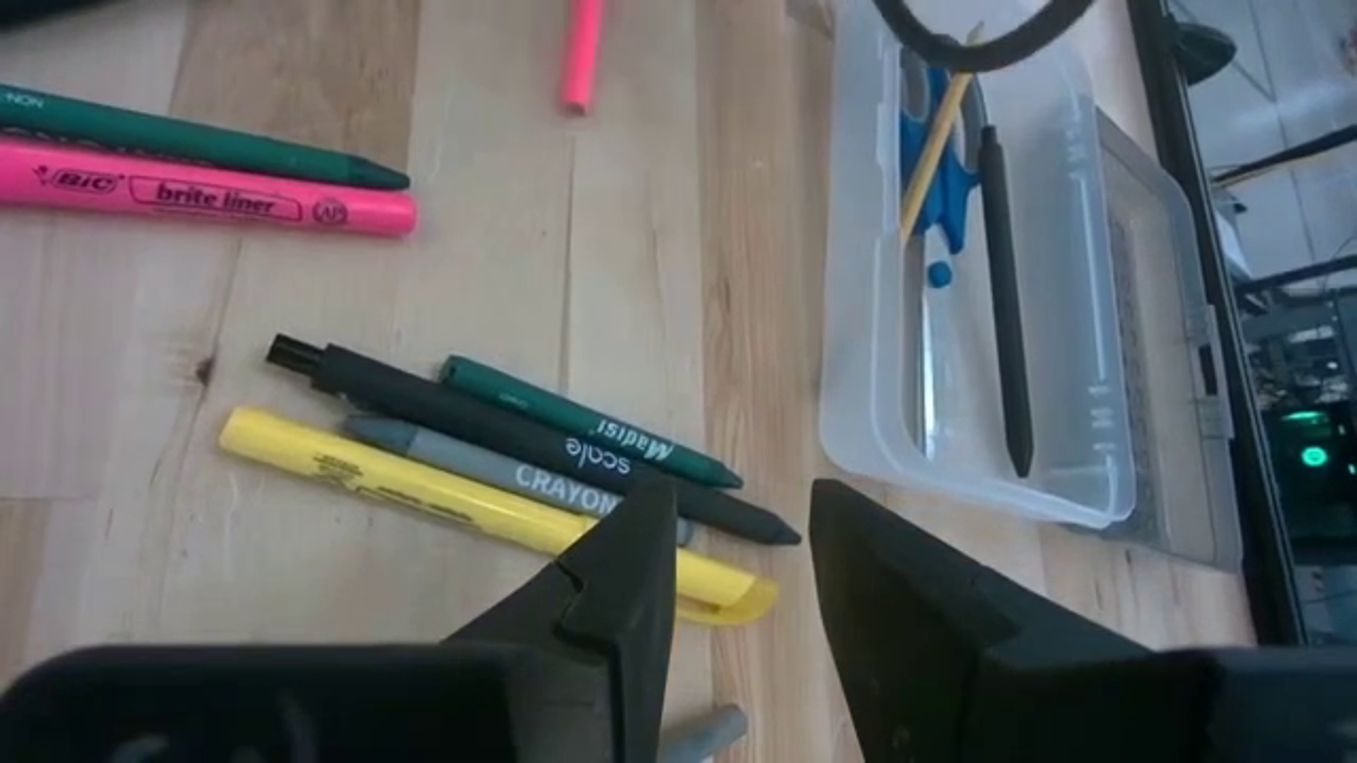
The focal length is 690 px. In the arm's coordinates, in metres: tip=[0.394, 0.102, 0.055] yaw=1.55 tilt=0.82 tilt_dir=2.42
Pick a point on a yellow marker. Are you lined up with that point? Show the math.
Yellow marker: at (728, 596)
Going straight down, the gripper lands at: (570, 518)
Gap right in the picture ≈ 0.044 m
Gap up in the picture ≈ -0.019 m
Picture right, in the arm's axes = (cos(yaw), sin(yaw)) = (cos(1.55), sin(1.55)) = (0.021, 1.000)
Picture up, in the arm's axes = (-sin(yaw), cos(yaw)) = (-1.000, 0.021)
Move = gap right * picture right + gap up * picture up = 0.044 * (0.021, 1.000) + (-0.019) * (-1.000, 0.021) = (0.020, 0.044) m
Goal = tip + move = (0.394, 0.102) + (0.020, 0.044) = (0.414, 0.146) m
Length of the move = sqrt(0.020^2 + 0.044^2) = 0.048 m
Lined up (within 0.02 m)? 0.048 >= 0.02, so no
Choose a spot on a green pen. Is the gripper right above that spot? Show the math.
Green pen: at (463, 374)
Going straight down, the gripper lands at: (570, 518)
Gap right in the picture ≈ -0.028 m
Gap up in the picture ≈ 0.030 m
Picture right, in the arm's axes = (cos(yaw), sin(yaw)) = (cos(1.55), sin(1.55)) = (0.021, 1.000)
Picture up, in the arm's axes = (-sin(yaw), cos(yaw)) = (-1.000, 0.021)
Move = gap right * picture right + gap up * picture up = -0.028 * (0.021, 1.000) + 0.030 * (-1.000, 0.021) = (-0.031, -0.027) m
Goal = tip + move = (0.394, 0.102) + (-0.031, -0.027) = (0.363, 0.075) m
Length of the move = sqrt((-0.031)^2 + (-0.027)^2) = 0.041 m
Lined up (within 0.02 m)? 0.041 >= 0.02, so no
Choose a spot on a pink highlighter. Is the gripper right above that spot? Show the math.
Pink highlighter: at (54, 176)
Going straight down, the gripper lands at: (570, 518)
Gap right in the picture ≈ -0.101 m
Gap up in the picture ≈ 0.055 m
Picture right, in the arm's axes = (cos(yaw), sin(yaw)) = (cos(1.55), sin(1.55)) = (0.021, 1.000)
Picture up, in the arm's axes = (-sin(yaw), cos(yaw)) = (-1.000, 0.021)
Move = gap right * picture right + gap up * picture up = -0.101 * (0.021, 1.000) + 0.055 * (-1.000, 0.021) = (-0.057, -0.100) m
Goal = tip + move = (0.394, 0.102) + (-0.057, -0.100) = (0.337, 0.002) m
Length of the move = sqrt((-0.057)^2 + (-0.100)^2) = 0.115 m
Lined up (within 0.02 m)? 0.115 >= 0.02, so no
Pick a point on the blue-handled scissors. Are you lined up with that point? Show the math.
Blue-handled scissors: at (917, 98)
Going straight down, the gripper lands at: (570, 518)
Gap right in the picture ≈ 0.143 m
Gap up in the picture ≈ 0.170 m
Picture right, in the arm's axes = (cos(yaw), sin(yaw)) = (cos(1.55), sin(1.55)) = (0.021, 1.000)
Picture up, in the arm's axes = (-sin(yaw), cos(yaw)) = (-1.000, 0.021)
Move = gap right * picture right + gap up * picture up = 0.143 * (0.021, 1.000) + 0.170 * (-1.000, 0.021) = (-0.167, 0.147) m
Goal = tip + move = (0.394, 0.102) + (-0.167, 0.147) = (0.227, 0.249) m
Length of the move = sqrt((-0.167)^2 + 0.147^2) = 0.222 m
Lined up (within 0.02 m)? 0.222 >= 0.02, so no
